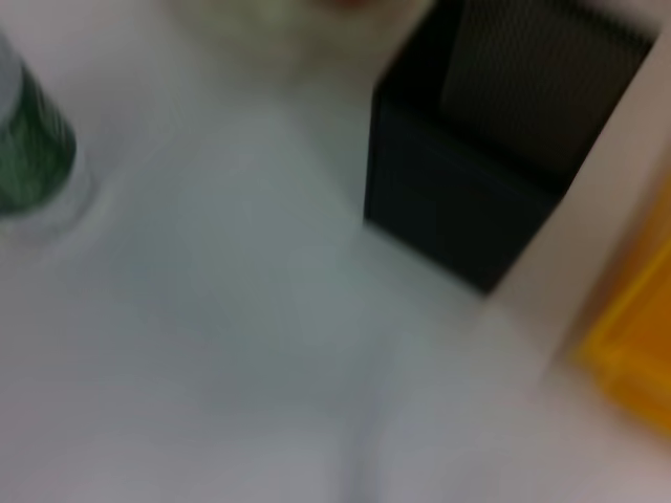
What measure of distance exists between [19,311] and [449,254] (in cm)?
21.4

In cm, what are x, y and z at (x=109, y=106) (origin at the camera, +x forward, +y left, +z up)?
(36.1, 13.1, 8.3)

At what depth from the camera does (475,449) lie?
295 millimetres

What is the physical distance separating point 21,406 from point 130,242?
93 mm

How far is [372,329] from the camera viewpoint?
0.315 meters

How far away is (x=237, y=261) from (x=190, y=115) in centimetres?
9.4

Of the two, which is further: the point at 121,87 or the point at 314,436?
the point at 121,87

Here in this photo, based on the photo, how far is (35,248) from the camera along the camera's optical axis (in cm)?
32.9

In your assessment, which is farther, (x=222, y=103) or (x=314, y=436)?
(x=222, y=103)

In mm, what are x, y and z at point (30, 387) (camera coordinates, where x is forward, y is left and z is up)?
(305, 148, -64)

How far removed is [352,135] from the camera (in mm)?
358

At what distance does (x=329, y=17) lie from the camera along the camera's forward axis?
0.386 metres

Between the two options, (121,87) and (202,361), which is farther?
(121,87)

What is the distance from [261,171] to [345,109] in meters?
0.060

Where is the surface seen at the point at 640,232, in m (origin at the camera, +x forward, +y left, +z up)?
(0.340, -0.158, 0.011)

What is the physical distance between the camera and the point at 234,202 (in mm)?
340

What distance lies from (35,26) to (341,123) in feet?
0.631

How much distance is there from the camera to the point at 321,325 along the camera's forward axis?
31.6cm

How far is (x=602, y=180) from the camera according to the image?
0.349 metres

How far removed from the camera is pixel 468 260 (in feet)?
1.001

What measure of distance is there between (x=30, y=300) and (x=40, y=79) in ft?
0.437
